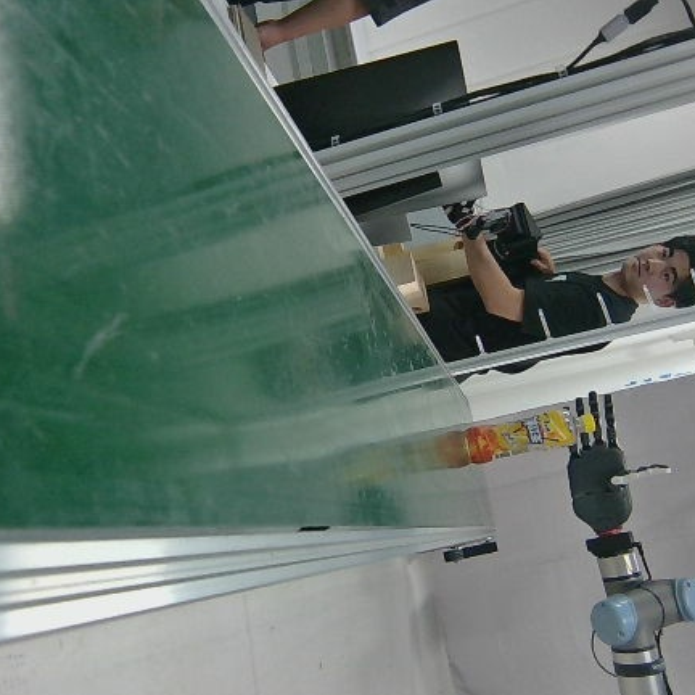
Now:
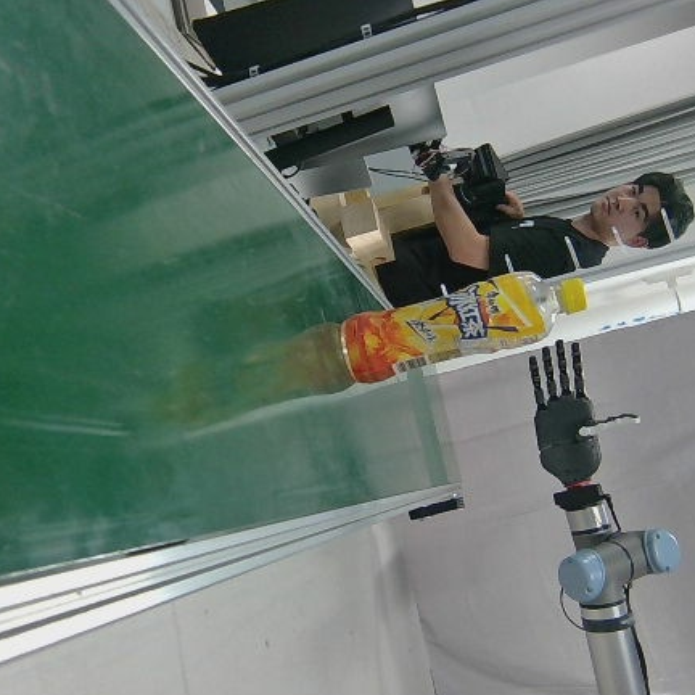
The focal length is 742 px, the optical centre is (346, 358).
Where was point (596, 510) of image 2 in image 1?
[627, 558]
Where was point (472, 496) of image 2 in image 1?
[504, 542]
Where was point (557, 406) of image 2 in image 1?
[589, 455]
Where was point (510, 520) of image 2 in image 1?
[540, 567]
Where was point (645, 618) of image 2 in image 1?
[674, 668]
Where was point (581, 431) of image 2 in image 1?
[613, 480]
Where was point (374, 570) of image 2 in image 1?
[409, 609]
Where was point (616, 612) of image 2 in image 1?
[648, 657]
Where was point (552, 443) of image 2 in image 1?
[584, 491]
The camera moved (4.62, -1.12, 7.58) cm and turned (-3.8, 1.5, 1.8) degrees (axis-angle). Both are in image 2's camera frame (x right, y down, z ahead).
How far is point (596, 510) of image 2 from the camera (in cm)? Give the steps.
In image 1: (627, 558)
Lens distortion: small
Without the rotation = (627, 558) rotated by (3.8, -1.5, -1.8) degrees = (606, 496)
Parallax in y = 496 - 510 = -14 px
Pixels from centre = 496 - 358 = 138 px
Depth = (focal length * move down - pixels from centre * move ahead) / parallax = (742 * (-1.12) - 138 * 7.58) / (-14) = (-831.04 - 1046.04) / (-14) = -1877.08 / (-14) = 134.1 cm
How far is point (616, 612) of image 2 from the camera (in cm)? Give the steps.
In image 1: (648, 657)
Lens distortion: small
Without the rotation = (648, 657) rotated by (3.8, -1.5, -1.8) degrees = (627, 590)
Parallax in y = 590 - 612 = -22 px
Pixels from centre = 590 - 358 = 232 px
Depth = (focal length * move down - pixels from centre * move ahead) / parallax = (742 * (-1.12) - 232 * 7.58) / (-22) = (-831.04 - 1758.56) / (-22) = -2589.6 / (-22) = 117.7 cm
